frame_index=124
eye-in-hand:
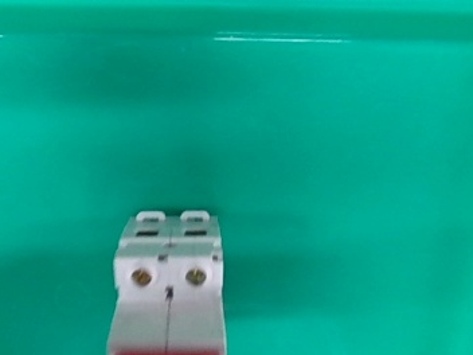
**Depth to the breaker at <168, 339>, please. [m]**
0.154 m

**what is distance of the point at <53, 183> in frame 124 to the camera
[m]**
0.201 m

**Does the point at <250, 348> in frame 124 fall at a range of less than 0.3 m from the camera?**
yes

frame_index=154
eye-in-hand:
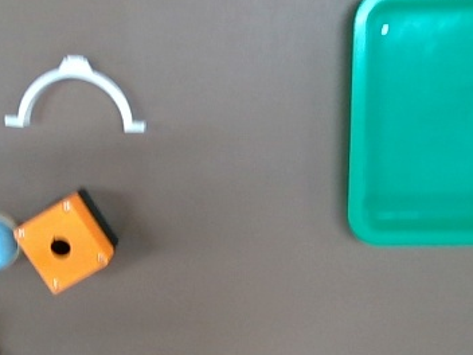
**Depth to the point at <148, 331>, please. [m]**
0.613 m

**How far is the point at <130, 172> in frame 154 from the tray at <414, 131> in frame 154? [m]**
0.309 m

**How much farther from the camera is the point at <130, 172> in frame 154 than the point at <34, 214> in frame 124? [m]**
0.368 m

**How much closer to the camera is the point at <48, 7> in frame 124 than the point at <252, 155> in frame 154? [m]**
0.410 m

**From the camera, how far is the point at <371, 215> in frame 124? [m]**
0.215 m

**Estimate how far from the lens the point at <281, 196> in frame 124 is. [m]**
0.210 m

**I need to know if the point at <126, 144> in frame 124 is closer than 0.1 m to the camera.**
no

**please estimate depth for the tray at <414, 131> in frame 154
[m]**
0.571 m

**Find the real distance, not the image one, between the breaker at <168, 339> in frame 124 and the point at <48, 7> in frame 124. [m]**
0.111 m

